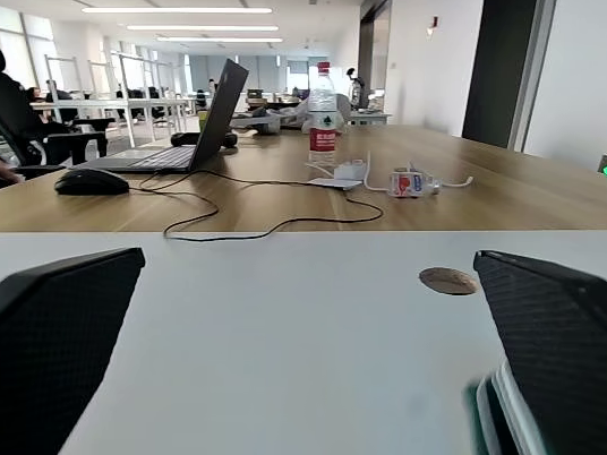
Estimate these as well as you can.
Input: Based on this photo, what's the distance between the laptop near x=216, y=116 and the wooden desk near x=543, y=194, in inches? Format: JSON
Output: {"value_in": 25.6}
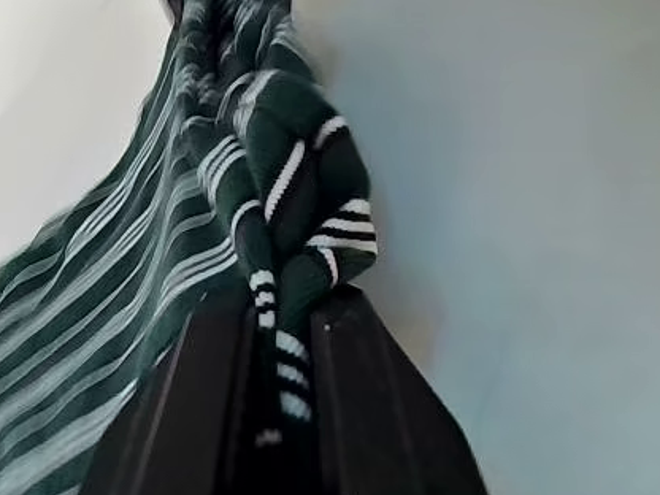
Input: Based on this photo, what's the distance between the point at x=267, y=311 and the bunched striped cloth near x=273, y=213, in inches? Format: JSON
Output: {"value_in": 0.8}
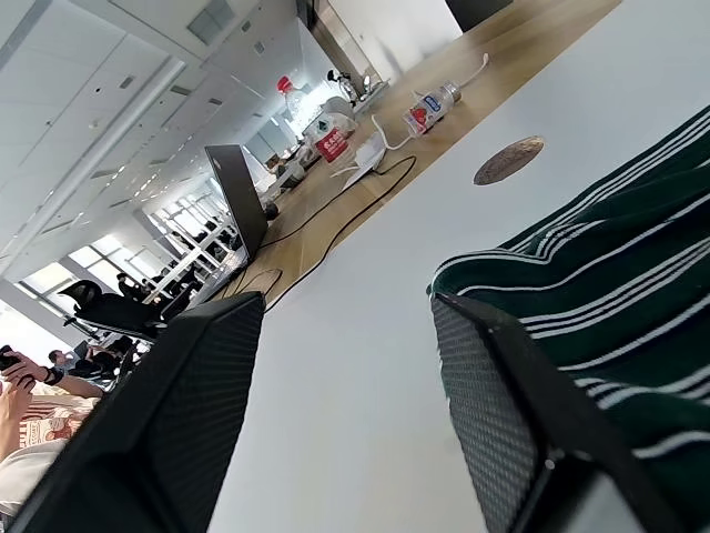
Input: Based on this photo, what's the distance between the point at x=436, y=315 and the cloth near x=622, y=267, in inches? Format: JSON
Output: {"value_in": 3.7}
